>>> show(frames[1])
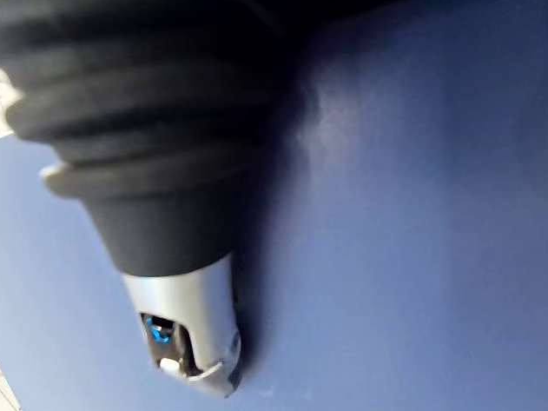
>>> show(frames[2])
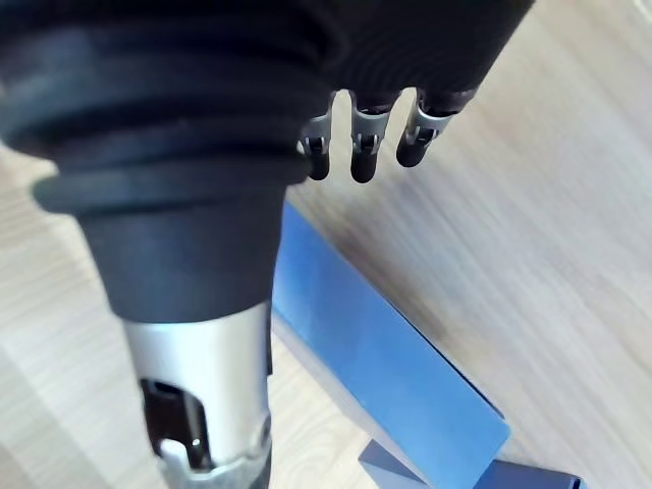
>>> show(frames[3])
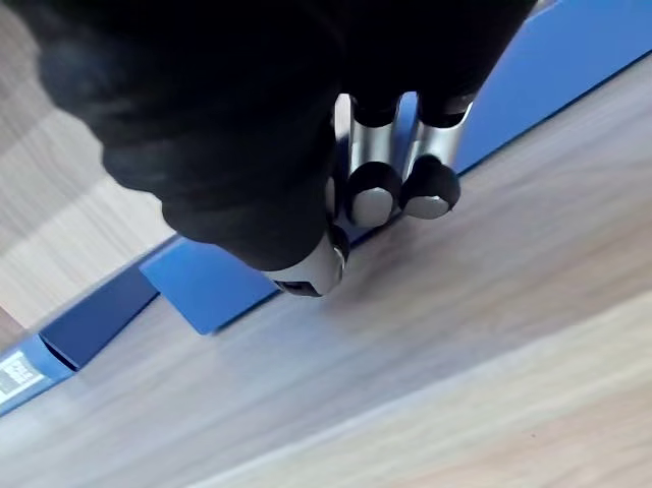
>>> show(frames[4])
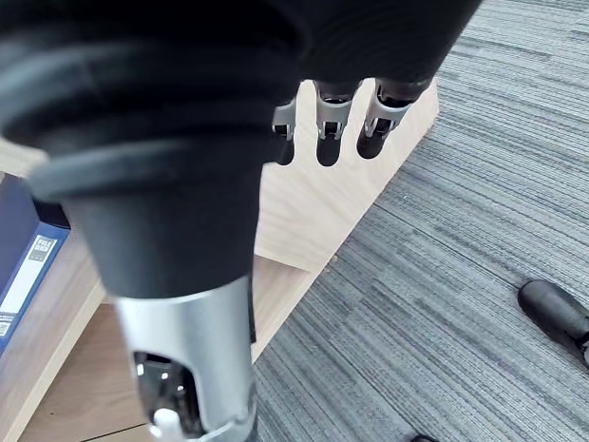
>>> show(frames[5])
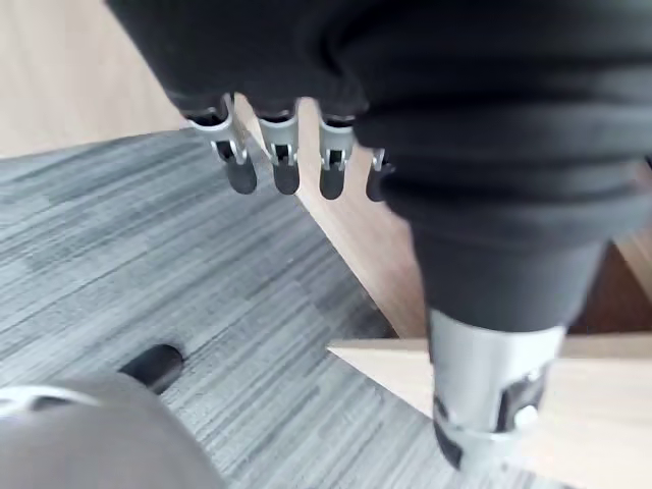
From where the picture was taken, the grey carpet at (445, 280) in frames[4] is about 21.7 inches away.
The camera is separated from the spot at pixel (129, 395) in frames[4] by 20.5 inches.
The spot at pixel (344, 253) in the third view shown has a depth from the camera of 4.4 inches.
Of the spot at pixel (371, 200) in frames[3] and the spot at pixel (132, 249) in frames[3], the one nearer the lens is the spot at pixel (371, 200) in frames[3].
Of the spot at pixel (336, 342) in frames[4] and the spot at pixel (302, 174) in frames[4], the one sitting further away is the spot at pixel (336, 342) in frames[4].
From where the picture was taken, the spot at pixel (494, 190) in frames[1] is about 3.4 inches away.
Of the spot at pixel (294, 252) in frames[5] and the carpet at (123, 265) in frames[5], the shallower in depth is the carpet at (123, 265) in frames[5].
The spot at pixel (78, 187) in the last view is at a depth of 18.7 inches.
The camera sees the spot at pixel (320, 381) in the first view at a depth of 4.9 inches.
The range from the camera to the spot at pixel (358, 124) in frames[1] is 3.6 inches.
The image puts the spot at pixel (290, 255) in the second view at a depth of 5.6 inches.
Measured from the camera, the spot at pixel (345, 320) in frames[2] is 5.3 inches away.
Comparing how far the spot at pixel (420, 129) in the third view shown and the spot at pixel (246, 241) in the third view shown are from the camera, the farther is the spot at pixel (420, 129) in the third view shown.
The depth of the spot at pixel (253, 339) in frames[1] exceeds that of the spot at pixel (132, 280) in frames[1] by 1.9 inches.
